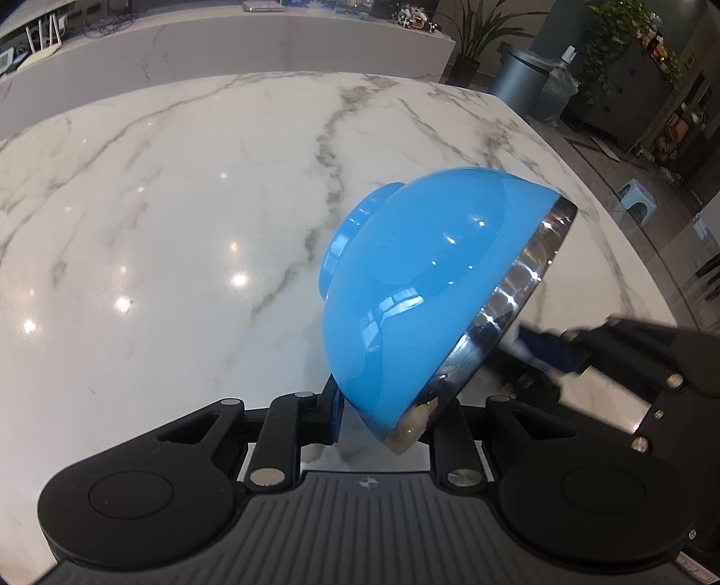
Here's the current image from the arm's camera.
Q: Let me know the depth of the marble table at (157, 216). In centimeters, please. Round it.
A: ~20 centimeters.
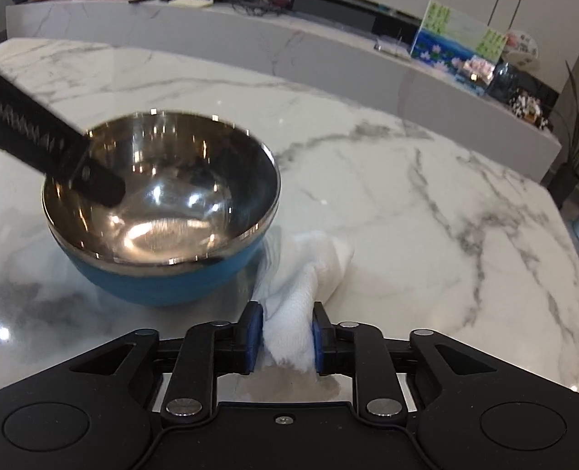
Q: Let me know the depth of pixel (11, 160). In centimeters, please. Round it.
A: ~24 centimeters.
